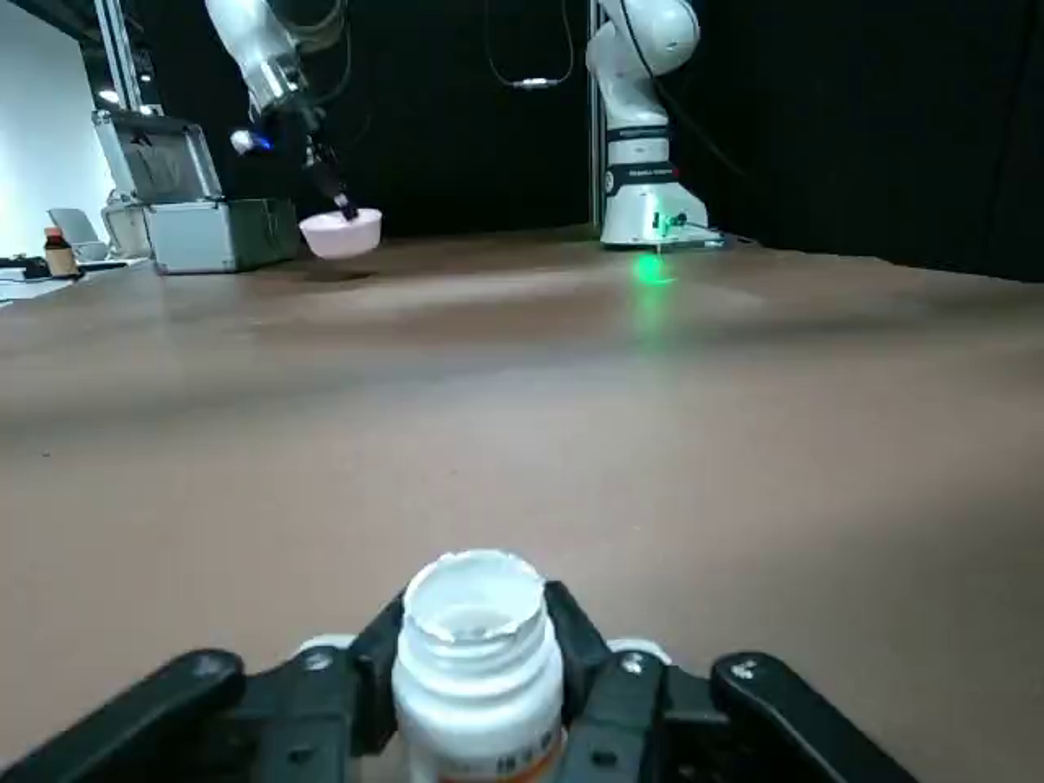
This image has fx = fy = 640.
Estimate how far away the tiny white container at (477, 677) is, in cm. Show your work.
True size ≈ 3.0 cm
Edges: (395, 666), (561, 666)
Apparent size = 561 - 395 = 166 px
Distance = focal length × true size / apparent size = 640 × 3.0 / 166 = 11.6 cm
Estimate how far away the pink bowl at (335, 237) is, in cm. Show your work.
True size ≈ 10.4 cm
Edges: (305, 238), (380, 231)
Apparent size = √((380 - 305)² + (238 - 231)²) = 75 px
Distance = focal length × true size / apparent size = 640 × 10.4 / 75 = 88.7 cm
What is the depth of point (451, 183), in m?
1.716
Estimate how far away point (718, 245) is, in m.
1.132
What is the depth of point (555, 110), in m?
1.728
